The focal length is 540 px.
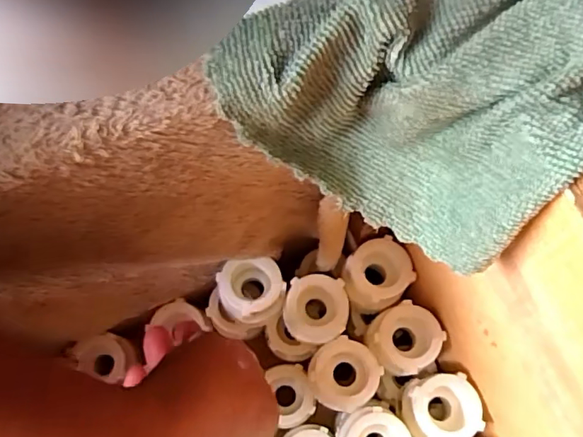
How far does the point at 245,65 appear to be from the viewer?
165mm

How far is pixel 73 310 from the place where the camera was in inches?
11.02

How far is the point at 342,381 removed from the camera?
0.318 m

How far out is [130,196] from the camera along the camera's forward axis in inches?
7.49

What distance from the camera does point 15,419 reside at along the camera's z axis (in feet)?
0.482

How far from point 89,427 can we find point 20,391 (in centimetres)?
2.2

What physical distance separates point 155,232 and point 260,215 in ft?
0.191

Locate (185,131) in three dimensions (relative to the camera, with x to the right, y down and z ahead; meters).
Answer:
(-0.034, -0.028, 0.170)

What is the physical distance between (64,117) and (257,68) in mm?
60

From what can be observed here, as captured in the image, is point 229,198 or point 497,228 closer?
point 497,228

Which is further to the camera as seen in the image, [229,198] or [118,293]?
[118,293]

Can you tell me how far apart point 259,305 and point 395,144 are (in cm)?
14.3

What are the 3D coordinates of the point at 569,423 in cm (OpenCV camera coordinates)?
(10.9, 8.0, 21.1)

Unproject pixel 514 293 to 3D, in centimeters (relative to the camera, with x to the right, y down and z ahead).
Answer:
(8.8, 3.0, 21.3)

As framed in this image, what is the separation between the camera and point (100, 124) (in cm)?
16.0

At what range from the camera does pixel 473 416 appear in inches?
11.44

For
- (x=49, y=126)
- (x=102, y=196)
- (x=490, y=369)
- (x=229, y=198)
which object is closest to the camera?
(x=49, y=126)

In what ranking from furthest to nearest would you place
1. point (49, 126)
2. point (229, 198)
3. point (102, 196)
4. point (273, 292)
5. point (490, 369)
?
point (273, 292) → point (490, 369) → point (229, 198) → point (102, 196) → point (49, 126)

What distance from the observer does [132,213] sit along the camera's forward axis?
0.660 feet

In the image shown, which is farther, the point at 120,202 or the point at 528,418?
the point at 528,418

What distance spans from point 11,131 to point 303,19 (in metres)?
0.095

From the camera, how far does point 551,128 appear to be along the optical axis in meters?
0.162
